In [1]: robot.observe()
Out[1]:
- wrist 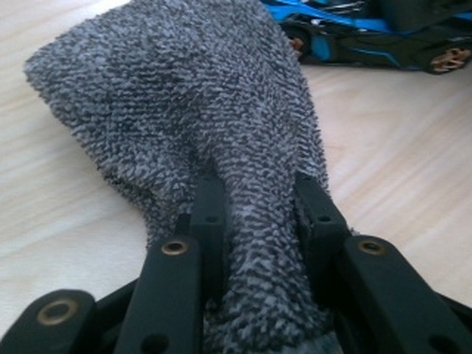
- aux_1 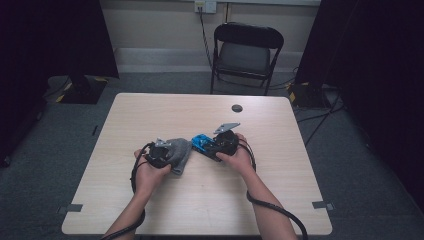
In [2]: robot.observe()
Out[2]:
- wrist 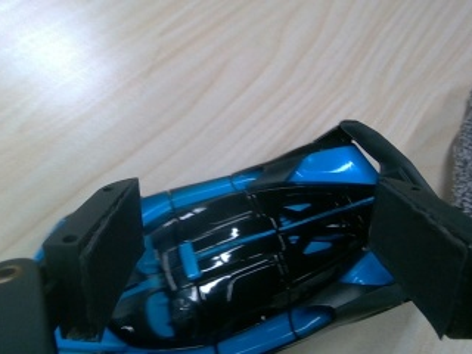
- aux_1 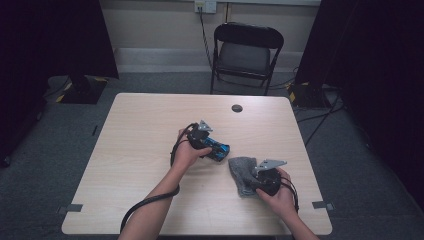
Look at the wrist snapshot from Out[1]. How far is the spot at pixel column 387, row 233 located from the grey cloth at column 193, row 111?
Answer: ~0.095 m
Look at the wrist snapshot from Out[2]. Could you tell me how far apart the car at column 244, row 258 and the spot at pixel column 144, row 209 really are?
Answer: ~0.042 m
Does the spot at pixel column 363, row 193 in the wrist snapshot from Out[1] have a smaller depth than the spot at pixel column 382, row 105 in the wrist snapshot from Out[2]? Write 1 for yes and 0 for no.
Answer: 1
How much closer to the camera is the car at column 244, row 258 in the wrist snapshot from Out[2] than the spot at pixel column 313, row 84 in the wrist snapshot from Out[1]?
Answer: 0.063 m
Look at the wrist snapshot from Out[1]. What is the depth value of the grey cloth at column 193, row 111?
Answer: ~0.093 m
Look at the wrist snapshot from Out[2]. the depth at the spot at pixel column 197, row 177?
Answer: ~0.150 m
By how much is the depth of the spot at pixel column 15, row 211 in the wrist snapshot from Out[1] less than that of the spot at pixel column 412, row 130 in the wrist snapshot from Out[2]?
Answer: 0.062 m
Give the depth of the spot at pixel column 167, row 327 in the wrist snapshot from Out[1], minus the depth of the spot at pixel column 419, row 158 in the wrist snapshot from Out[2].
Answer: -0.116 m
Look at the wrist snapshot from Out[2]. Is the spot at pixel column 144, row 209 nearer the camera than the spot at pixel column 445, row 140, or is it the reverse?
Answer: the spot at pixel column 144, row 209
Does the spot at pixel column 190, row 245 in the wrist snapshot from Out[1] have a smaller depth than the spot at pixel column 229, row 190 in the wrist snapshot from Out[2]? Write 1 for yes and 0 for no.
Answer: 1
